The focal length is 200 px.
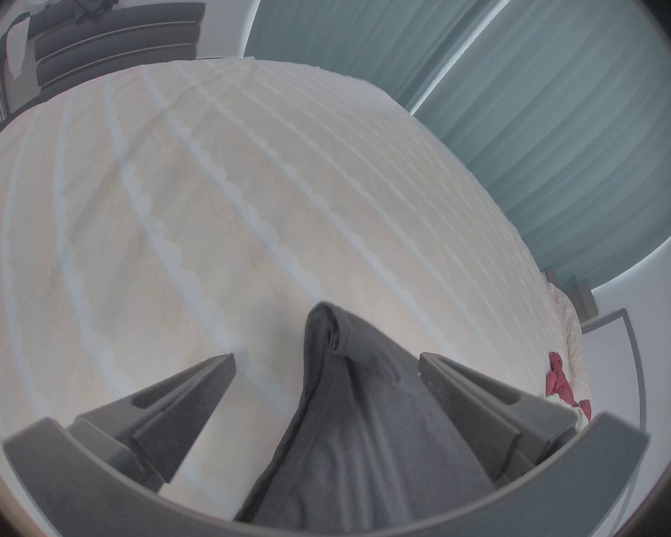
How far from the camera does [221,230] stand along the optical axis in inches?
5.89

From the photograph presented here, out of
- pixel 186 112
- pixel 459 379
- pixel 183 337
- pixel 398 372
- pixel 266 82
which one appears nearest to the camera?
pixel 459 379

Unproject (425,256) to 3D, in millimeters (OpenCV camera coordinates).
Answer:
(125, -16, 270)

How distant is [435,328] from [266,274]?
19.5cm

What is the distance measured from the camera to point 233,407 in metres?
0.10

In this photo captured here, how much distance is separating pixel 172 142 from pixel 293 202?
0.16m

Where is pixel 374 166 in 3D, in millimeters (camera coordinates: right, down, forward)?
(68, -172, 318)

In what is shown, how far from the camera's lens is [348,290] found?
0.18m

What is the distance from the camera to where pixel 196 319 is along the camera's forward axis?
0.380ft

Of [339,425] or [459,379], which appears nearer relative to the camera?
[459,379]

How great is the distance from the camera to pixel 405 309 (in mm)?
208

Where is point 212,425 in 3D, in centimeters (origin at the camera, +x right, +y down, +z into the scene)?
(-7.4, 9.8, 9.3)

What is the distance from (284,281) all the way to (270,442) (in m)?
0.12

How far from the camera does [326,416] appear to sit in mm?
126

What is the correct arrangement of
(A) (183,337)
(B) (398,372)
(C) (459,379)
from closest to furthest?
(C) (459,379), (A) (183,337), (B) (398,372)

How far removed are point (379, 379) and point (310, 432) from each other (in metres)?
0.07

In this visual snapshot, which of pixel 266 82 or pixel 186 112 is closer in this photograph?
pixel 186 112

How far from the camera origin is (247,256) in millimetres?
152

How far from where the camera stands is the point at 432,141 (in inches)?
27.34

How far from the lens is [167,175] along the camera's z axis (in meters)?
0.14

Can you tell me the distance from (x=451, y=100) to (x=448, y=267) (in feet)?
3.84

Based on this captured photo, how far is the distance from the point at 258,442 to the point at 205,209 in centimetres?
18.2

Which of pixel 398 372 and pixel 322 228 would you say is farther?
pixel 322 228
